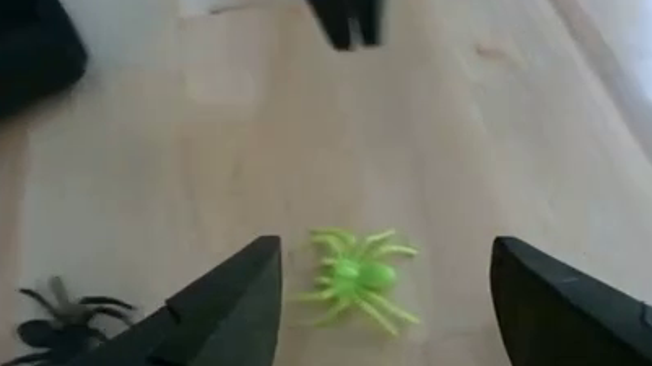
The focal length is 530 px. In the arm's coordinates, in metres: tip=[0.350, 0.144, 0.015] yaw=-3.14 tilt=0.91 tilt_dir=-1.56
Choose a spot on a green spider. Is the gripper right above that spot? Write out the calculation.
Green spider: at (358, 278)
Where the gripper would land: (395, 308)
Offset right in the picture ≈ -0.009 m
Offset up in the picture ≈ 0.007 m
Picture right, in the arm's axes = (cos(yaw), sin(yaw)) = (cos(-3.14), sin(-3.14)) = (-1.000, -0.002)
Picture up, in the arm's axes = (-sin(yaw), cos(yaw)) = (0.002, -1.000)
Move = offset right × picture right + offset up × picture up = -0.009 × (-1.000, -0.002) + 0.007 × (0.002, -1.000) = (0.009, -0.007) m
Target = tip + move = (0.350, 0.144) + (0.009, -0.007) = (0.359, 0.137) m
Distance to move = √(0.009² + (-0.007)²) = 0.011 m
Lined up (within 0.02 m)? 0.011 < 0.02, so yes
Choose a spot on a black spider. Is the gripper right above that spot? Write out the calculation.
Black spider: at (62, 335)
Where the gripper would land: (395, 308)
Offset right in the picture ≈ -0.078 m
Offset up in the picture ≈ -0.009 m
Picture right, in the arm's axes = (cos(yaw), sin(yaw)) = (cos(-3.14), sin(-3.14)) = (-1.000, -0.002)
Picture up, in the arm's axes = (-sin(yaw), cos(yaw)) = (0.002, -1.000)
Move = offset right × picture right + offset up × picture up = -0.078 × (-1.000, -0.002) + (-0.009) × (0.002, -1.000) = (0.078, 0.009) m
Target = tip + move = (0.350, 0.144) + (0.078, 0.009) = (0.428, 0.153) m
Distance to move = √(0.078² + 0.009²) = 0.079 m
Lined up (within 0.02 m)? 0.079 ≥ 0.02, so no
